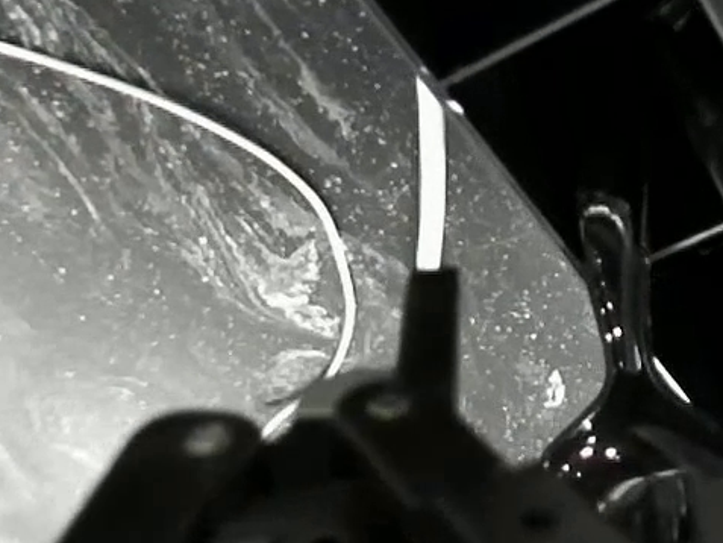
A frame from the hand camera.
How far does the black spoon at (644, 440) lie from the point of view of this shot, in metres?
about 0.281 m
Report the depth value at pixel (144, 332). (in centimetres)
about 48.4 cm
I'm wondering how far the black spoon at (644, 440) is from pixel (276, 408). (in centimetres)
about 25.8 cm
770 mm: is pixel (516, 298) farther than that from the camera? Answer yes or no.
no
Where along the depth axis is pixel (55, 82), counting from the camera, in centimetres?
about 39.4 cm
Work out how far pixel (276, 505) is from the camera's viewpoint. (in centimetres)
about 11.5 cm
